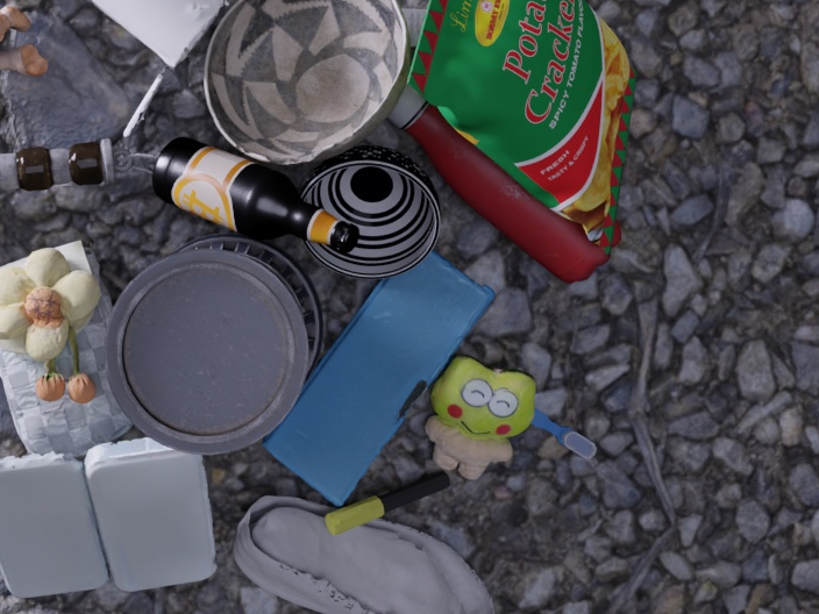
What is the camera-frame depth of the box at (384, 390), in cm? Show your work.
Opposite edges: (457, 267), (301, 479)
True size across the view ≈ 23.3 cm
Size in pixels = √((457 - 301)² + (479 - 267)²) = 263 px
Focal length ≈ 1070 px
Distance = focal length · true size / size in pixels = 1070 · 23.3 / 263 = 94.8 cm
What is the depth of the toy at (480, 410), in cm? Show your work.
Opposite edges: (469, 357), (469, 480)
True size across the view ≈ 10.9 cm
Size in pixels = 480 - 357 = 123 px
Distance = focal length · true size / size in pixels = 1070 · 10.9 / 123 = 94.8 cm
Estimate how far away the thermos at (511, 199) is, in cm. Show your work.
Opposite edges: (393, 106), (594, 272)
True size across the view ≈ 22.6 cm
Size in pixels = √((594 - 393)² + (272 - 106)²) = 261 px
Distance = focal length · true size / size in pixels = 1070 · 22.6 / 261 = 92.7 cm
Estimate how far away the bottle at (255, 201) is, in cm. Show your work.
Opposite edges: (154, 160), (356, 242)
True size across the view ≈ 17.8 cm
Size in pixels = √((356 - 154)² + (242 - 160)²) = 218 px
Distance = focal length · true size / size in pixels = 1070 · 17.8 / 218 = 87.4 cm
